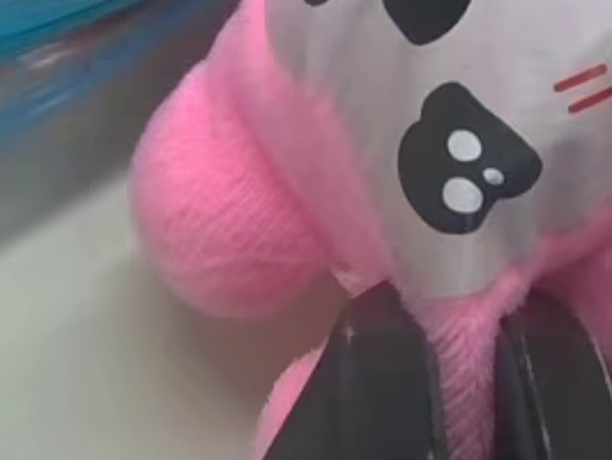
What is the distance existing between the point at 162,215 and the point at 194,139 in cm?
1.1

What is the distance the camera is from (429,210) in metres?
0.08

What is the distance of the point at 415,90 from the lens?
0.08 m

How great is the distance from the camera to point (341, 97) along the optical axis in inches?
3.61

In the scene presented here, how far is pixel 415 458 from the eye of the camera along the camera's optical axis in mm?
64

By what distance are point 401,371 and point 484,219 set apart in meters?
0.02

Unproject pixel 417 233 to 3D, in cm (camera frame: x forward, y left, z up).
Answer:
(8.1, -1.0, 0.0)

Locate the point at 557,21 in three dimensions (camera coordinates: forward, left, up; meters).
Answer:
(0.077, -0.022, 0.018)

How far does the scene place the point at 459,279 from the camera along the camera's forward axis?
7.9 centimetres

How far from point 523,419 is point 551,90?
0.03 metres

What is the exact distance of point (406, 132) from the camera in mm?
83

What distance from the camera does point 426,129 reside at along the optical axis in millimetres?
81

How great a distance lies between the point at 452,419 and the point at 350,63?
0.04 meters

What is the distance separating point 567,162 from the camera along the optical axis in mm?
76

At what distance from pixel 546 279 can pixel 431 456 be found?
0.091ft

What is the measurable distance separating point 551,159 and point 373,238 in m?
0.02

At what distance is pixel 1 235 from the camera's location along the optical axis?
16.3cm

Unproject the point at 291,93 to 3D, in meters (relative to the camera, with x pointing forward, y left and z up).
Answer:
(0.101, 0.001, 0.015)
